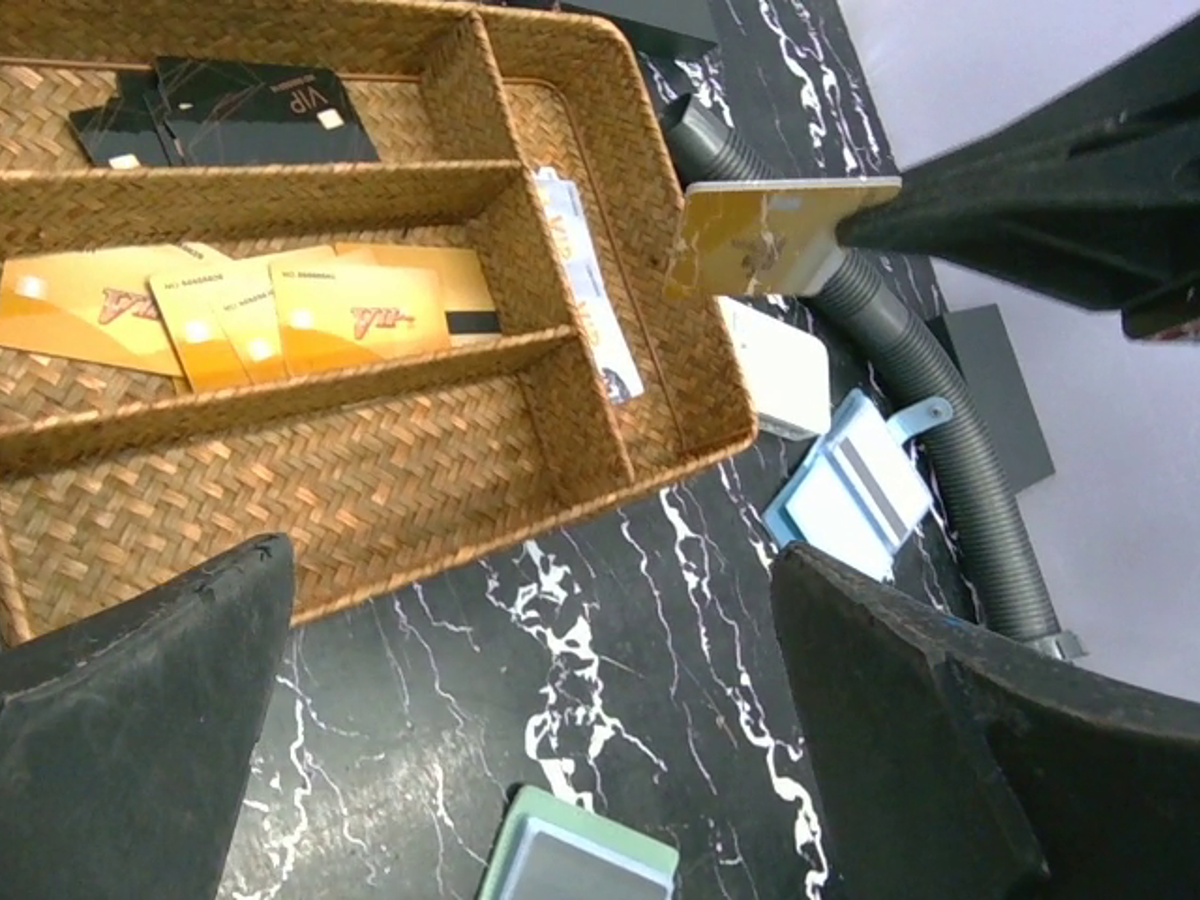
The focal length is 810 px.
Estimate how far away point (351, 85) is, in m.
0.42
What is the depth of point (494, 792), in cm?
37.7
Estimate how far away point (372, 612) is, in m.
0.36
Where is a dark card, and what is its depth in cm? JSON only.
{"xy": [255, 113], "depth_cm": 37.0}
